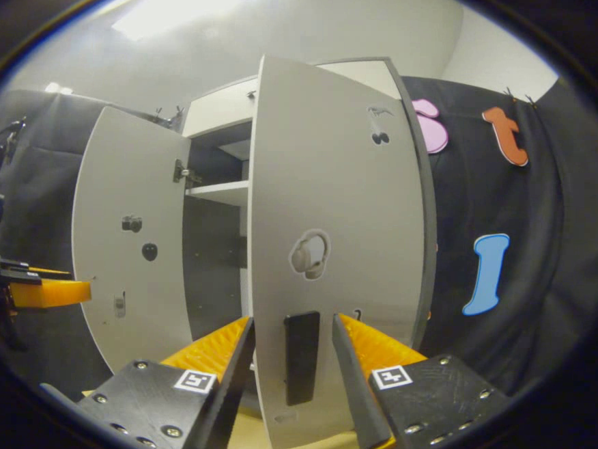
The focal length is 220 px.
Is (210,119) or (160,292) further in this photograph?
(210,119)

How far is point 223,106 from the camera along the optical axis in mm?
438

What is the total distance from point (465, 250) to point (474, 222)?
9.6cm

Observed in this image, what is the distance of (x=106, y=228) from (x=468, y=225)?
848 millimetres

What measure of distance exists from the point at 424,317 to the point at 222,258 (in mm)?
545

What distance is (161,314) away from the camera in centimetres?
36.5

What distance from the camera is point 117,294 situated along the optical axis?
0.894 feet

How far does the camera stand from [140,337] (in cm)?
29.5

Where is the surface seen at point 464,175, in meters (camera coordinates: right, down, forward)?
(0.490, -0.165, 0.503)

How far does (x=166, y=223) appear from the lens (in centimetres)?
40.8

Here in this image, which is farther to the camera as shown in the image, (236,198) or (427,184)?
(236,198)

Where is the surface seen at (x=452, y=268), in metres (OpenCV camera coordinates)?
(0.449, 0.144, 0.521)

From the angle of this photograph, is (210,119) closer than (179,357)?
No

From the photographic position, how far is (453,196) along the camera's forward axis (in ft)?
1.700

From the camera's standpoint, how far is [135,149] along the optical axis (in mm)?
317

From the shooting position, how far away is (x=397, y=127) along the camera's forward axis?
27.3 centimetres

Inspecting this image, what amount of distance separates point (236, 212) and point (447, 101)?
0.865 m

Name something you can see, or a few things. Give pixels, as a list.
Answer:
- dark door handle [301,356]
